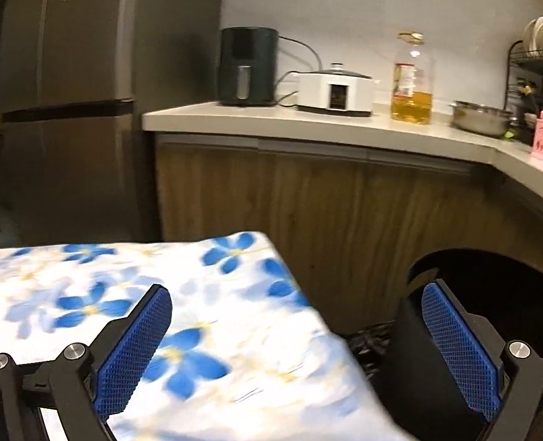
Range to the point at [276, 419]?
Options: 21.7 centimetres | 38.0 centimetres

21.7 centimetres

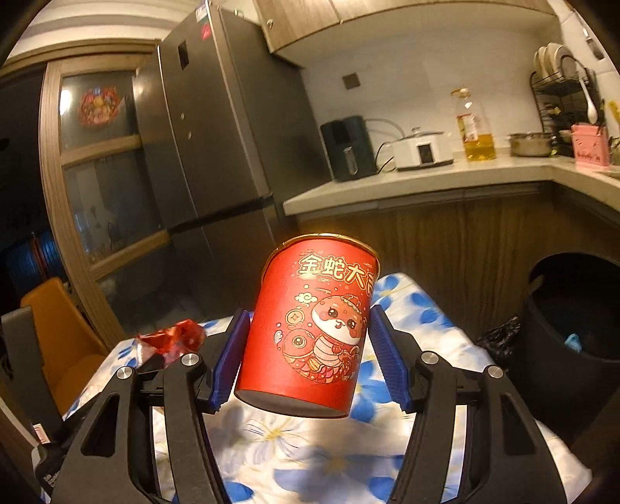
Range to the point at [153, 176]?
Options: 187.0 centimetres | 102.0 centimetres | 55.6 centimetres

102.0 centimetres

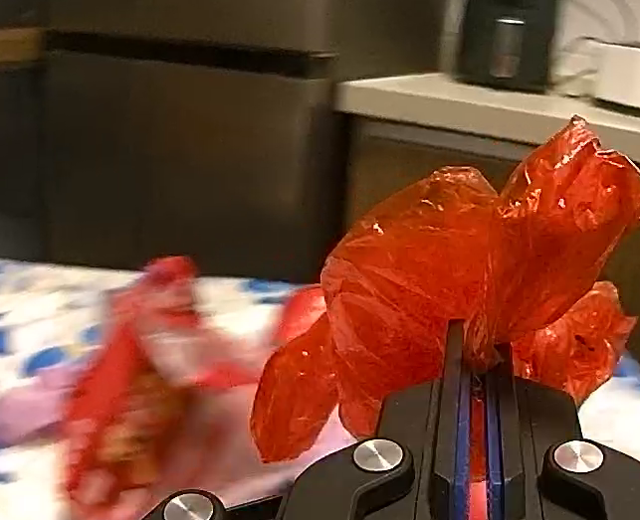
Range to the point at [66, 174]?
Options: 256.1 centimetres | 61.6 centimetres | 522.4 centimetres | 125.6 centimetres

125.6 centimetres

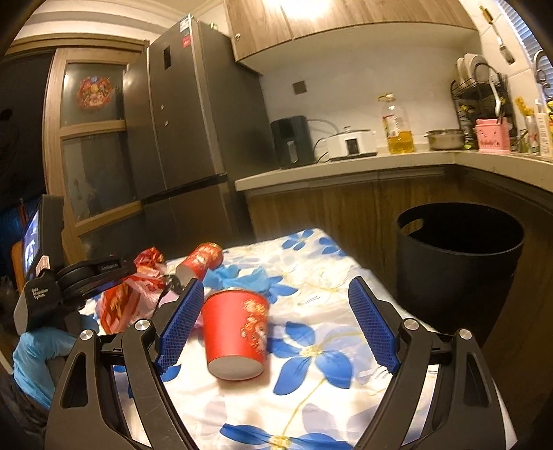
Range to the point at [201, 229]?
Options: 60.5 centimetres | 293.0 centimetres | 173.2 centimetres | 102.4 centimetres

102.4 centimetres

